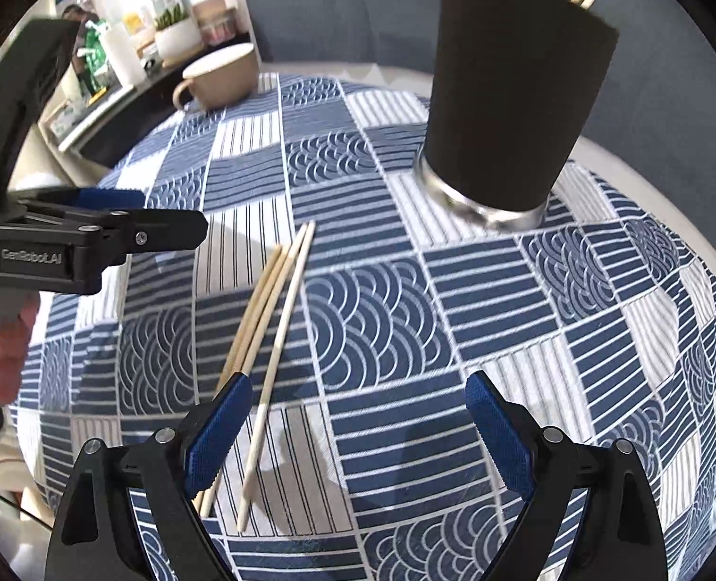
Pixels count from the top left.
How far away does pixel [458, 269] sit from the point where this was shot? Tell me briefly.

171 millimeters or so.

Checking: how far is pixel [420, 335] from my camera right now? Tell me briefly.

Depth: 154 millimeters.

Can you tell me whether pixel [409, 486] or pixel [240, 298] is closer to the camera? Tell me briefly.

Pixel [409, 486] is closer to the camera.

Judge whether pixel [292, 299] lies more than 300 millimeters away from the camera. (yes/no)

no

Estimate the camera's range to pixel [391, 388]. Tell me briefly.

Roughly 142 millimeters from the viewpoint.

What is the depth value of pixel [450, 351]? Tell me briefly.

It's 149 millimeters away.

